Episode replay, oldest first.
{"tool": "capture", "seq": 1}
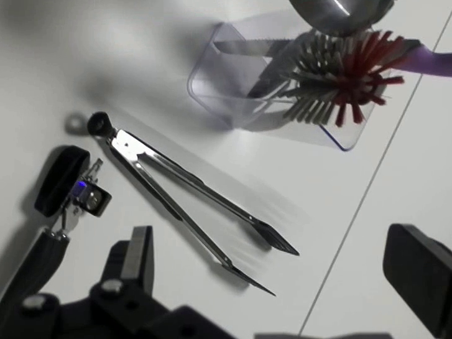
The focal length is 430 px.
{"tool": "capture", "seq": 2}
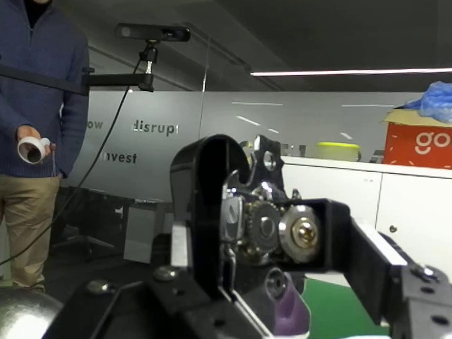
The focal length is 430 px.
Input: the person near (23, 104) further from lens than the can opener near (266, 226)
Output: yes
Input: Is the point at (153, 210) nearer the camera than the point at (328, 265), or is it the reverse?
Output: the point at (328, 265)
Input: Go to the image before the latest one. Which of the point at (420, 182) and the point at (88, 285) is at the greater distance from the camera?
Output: the point at (420, 182)
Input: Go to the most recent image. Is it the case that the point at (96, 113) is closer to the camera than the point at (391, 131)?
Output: no
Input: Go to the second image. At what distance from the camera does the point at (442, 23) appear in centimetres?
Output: 362.5 centimetres
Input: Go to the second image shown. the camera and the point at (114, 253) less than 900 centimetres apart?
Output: yes
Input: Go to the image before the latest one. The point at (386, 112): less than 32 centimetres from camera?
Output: no
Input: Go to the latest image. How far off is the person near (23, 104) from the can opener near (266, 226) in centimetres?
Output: 175.8 centimetres
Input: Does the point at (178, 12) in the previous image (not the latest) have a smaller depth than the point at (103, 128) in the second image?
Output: yes
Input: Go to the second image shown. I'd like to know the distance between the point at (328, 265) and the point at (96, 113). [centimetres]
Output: 292.7 centimetres
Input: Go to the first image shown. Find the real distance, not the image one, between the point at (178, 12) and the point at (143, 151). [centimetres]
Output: 15.2 centimetres
